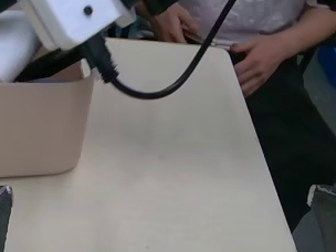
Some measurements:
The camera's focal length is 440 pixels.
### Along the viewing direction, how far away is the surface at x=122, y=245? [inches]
12.8 inches.

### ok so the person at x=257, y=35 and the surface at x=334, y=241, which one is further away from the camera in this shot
The person at x=257, y=35.

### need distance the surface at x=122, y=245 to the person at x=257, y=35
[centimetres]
70.3 centimetres.

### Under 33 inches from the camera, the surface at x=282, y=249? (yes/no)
Yes.

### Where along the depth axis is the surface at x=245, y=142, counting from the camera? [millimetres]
461 millimetres.

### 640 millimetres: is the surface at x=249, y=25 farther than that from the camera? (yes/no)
Yes.

